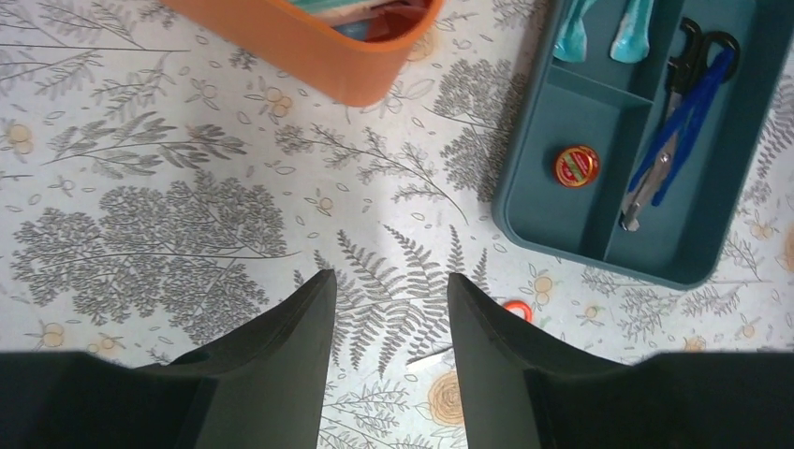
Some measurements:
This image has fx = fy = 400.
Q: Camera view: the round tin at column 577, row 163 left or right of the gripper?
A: right
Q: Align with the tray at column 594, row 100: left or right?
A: right
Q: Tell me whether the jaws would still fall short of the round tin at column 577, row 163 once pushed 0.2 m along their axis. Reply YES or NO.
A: NO
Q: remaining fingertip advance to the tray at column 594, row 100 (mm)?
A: 155 mm
